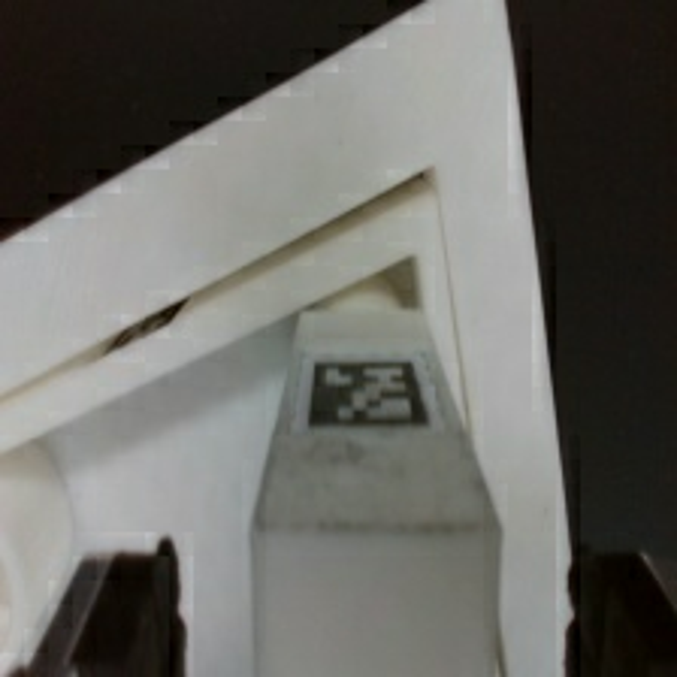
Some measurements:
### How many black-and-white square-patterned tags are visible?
One

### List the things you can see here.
White frame, white block, square-patterned tag, rounded white part, dark gripper fingers

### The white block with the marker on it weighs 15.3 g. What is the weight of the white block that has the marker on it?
The white block with the marker weighs 15.3 g.

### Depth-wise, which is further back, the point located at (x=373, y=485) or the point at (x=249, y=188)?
the point at (x=249, y=188)

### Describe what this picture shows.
A white block with a black-and-white marker sits in the corner of a white frame on a dark surface, with dark gripper fingers at the lower edges.

